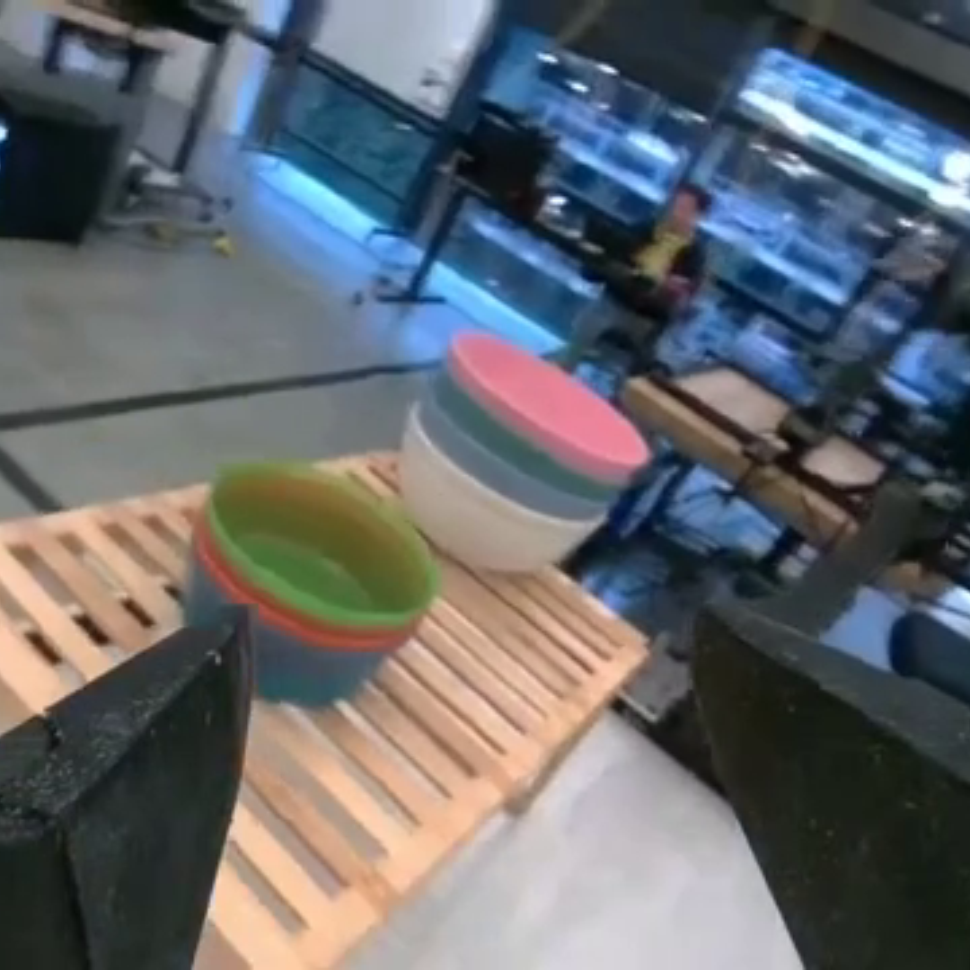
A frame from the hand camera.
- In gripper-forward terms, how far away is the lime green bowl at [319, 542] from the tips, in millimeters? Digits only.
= 324
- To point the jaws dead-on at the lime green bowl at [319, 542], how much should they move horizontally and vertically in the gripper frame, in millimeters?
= left: 52, then down: 125
